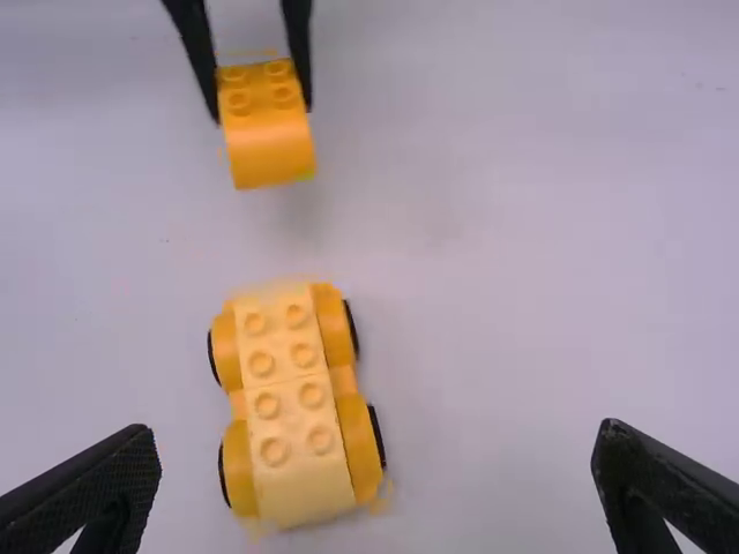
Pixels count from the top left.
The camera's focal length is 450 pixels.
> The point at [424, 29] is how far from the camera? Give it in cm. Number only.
32
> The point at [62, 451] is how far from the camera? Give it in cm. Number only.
19
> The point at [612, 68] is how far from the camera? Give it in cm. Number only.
31
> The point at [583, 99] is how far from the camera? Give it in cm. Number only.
29
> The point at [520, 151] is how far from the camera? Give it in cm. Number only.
27
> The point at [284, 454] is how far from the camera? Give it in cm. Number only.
15
